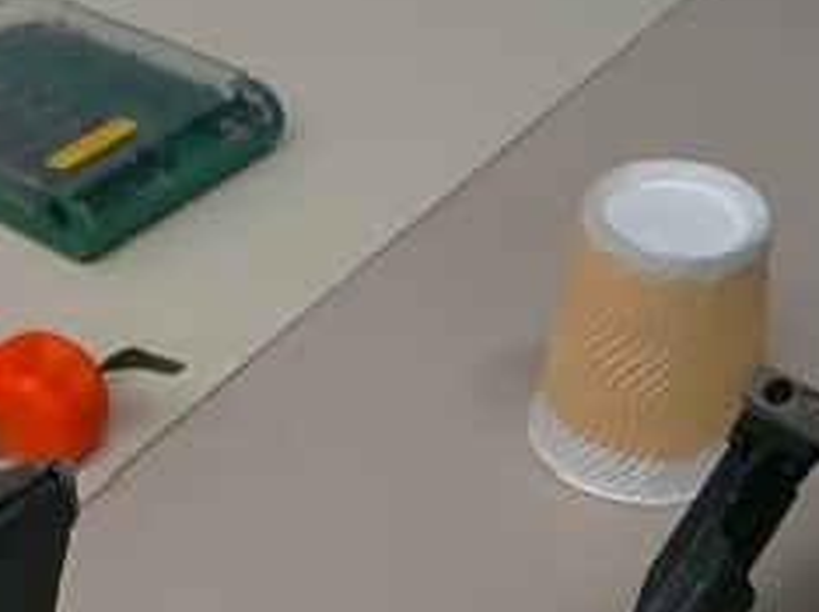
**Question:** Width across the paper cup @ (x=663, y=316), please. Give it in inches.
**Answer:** Around 2.4 in

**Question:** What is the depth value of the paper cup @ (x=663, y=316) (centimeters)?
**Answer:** Around 38.5 cm

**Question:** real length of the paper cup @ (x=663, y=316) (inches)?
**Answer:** Around 4.0 in

